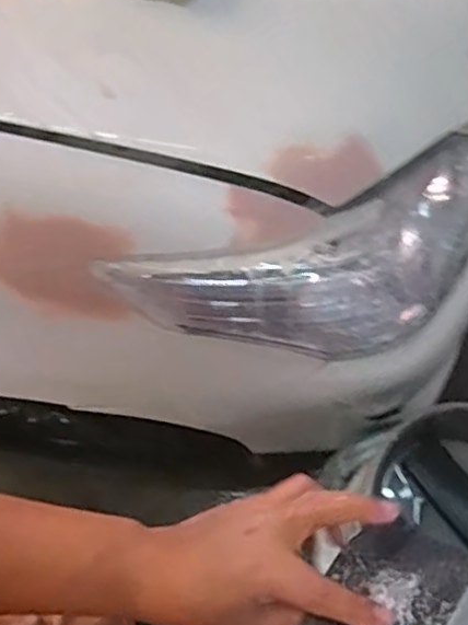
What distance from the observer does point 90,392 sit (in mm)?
838

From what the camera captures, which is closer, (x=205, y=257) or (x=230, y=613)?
(x=230, y=613)

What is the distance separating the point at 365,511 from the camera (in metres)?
0.444

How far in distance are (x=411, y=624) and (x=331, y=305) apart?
0.297 meters

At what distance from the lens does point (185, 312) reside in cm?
66.9

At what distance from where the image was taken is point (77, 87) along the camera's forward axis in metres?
0.558

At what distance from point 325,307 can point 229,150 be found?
18.0 centimetres

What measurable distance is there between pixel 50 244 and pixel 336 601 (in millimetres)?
365

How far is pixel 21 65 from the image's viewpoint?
52.9cm

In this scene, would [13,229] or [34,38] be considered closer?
[34,38]

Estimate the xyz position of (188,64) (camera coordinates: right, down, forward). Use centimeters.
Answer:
(-4.2, -22.5, 58.6)

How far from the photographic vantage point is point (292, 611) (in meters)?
0.442

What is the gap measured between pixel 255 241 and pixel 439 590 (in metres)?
0.311

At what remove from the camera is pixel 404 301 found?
686 mm

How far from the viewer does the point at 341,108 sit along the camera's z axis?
2.149 feet

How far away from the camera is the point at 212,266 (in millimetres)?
620

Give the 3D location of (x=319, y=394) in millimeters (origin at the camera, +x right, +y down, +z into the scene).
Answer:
(108, 99, 859)

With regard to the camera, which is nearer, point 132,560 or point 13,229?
point 132,560

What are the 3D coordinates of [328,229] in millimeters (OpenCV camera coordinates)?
(91, -81, 635)

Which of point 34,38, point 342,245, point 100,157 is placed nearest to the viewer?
point 34,38

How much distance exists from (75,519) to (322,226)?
325mm

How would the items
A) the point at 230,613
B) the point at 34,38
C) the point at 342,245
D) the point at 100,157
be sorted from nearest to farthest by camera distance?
the point at 230,613 → the point at 34,38 → the point at 100,157 → the point at 342,245

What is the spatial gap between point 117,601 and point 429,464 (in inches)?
22.98
